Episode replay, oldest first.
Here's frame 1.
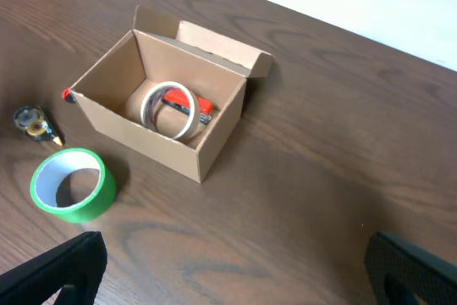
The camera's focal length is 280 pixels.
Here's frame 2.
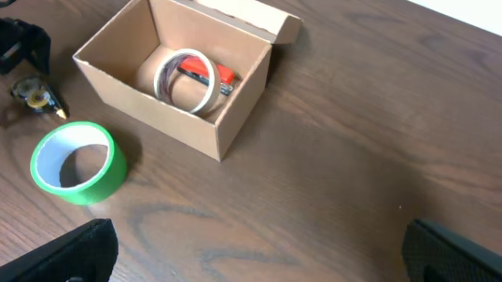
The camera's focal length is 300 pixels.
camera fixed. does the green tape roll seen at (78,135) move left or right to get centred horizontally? Right
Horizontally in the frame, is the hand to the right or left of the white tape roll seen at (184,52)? Right
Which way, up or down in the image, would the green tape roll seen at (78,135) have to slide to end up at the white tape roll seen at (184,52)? Up
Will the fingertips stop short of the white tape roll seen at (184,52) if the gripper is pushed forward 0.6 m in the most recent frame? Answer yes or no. No
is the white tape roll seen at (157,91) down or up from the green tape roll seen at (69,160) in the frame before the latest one Up
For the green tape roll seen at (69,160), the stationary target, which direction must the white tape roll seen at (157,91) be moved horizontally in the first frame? Left
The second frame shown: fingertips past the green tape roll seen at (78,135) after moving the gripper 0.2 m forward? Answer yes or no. No
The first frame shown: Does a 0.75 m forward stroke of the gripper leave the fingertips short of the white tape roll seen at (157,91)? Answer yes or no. No
